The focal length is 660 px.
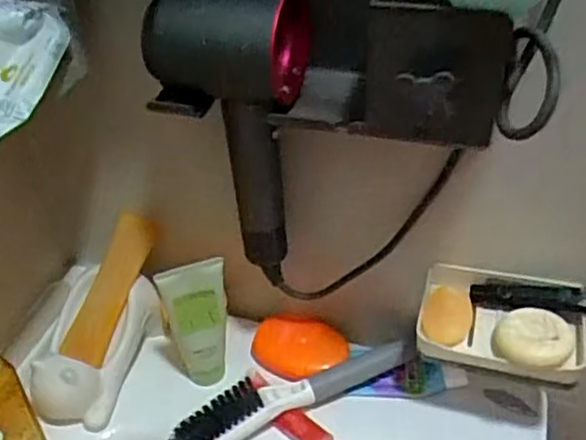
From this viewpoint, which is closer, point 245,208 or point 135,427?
point 245,208

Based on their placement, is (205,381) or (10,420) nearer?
(10,420)

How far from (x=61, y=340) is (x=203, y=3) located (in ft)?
1.192

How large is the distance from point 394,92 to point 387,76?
0.037 ft

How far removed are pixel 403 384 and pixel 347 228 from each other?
0.168 m

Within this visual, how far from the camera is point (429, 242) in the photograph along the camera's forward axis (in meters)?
0.556

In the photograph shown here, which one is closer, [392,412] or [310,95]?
[310,95]

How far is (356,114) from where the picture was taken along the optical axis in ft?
1.338

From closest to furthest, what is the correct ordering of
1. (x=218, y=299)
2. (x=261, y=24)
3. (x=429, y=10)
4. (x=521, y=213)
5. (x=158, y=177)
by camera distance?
1. (x=429, y=10)
2. (x=261, y=24)
3. (x=521, y=213)
4. (x=218, y=299)
5. (x=158, y=177)

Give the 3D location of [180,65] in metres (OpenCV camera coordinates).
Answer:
(-0.078, -0.107, 0.453)

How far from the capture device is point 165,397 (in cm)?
63.1

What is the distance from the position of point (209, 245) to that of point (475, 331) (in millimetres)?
258

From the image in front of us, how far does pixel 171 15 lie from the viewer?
1.417ft

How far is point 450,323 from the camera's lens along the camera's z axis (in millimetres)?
550

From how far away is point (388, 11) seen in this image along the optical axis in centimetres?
36.1

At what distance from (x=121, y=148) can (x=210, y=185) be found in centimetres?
9.3

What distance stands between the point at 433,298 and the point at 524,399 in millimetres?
133

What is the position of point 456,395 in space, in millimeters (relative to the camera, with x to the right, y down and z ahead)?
(146, 157, 613)

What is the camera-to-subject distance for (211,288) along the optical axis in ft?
1.871

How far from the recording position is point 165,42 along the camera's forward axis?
17.38 inches

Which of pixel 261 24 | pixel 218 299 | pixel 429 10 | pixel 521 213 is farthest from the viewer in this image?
pixel 218 299

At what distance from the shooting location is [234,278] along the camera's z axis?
26.53 inches

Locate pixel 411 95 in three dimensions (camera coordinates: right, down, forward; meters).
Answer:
(0.066, -0.070, 0.377)
